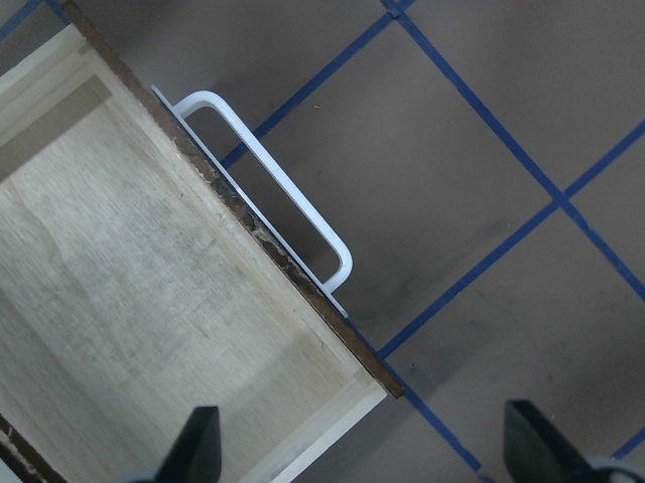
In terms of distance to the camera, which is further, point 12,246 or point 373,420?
point 373,420

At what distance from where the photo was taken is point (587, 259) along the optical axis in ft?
1.487

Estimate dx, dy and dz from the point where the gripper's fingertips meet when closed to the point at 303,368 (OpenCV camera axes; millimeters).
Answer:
(-27, 37, 194)

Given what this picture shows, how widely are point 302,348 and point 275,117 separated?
0.226 metres

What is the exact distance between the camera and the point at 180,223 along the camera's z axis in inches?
13.77

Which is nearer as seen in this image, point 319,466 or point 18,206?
point 18,206

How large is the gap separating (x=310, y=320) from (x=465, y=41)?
303 millimetres

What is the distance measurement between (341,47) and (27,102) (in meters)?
0.268

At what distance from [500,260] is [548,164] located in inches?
4.02

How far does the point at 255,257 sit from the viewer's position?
0.314 metres

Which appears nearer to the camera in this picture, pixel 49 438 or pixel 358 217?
pixel 49 438

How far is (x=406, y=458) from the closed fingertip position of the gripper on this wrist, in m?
0.356

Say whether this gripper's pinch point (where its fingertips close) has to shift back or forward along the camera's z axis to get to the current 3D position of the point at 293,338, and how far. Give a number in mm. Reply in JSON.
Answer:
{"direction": "forward", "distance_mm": 194}

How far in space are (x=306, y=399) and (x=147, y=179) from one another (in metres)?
0.204

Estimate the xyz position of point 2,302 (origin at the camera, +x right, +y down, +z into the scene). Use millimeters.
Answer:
(-235, 43, 340)

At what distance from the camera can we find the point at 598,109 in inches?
17.43

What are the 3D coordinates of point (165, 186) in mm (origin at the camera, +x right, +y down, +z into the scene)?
(-118, -42, 349)

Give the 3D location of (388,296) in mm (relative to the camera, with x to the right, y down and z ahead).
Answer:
(64, 52, 460)

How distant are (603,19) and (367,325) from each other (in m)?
0.366

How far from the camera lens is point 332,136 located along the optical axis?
17.76 inches

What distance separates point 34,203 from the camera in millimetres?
342

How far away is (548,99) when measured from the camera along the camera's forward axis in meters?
0.444

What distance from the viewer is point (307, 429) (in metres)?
0.340

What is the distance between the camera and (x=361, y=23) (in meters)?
0.443

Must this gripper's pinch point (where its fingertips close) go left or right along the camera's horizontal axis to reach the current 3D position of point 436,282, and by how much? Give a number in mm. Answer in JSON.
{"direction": "right", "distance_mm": 98}
